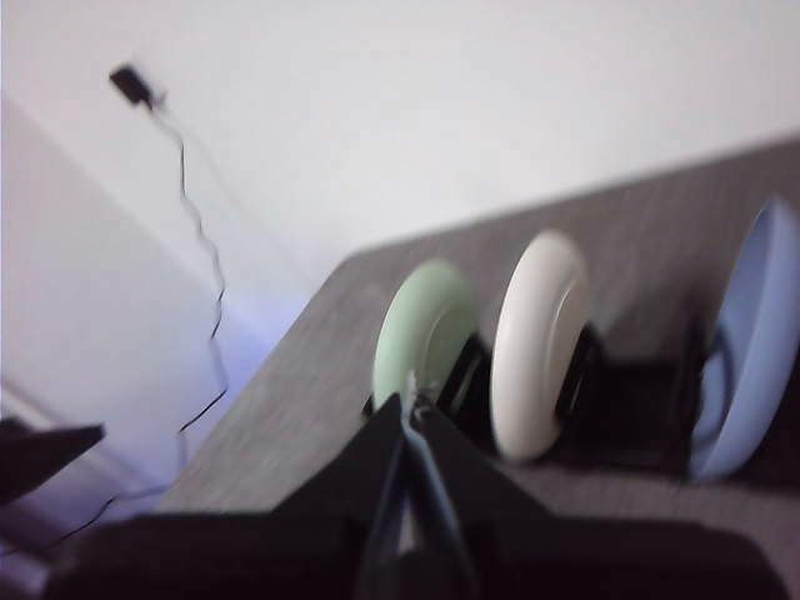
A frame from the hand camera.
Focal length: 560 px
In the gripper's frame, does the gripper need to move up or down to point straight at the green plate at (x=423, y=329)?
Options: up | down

down

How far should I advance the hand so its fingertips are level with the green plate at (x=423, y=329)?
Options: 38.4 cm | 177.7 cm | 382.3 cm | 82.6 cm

38.4 cm

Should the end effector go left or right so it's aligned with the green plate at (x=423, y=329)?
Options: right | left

right

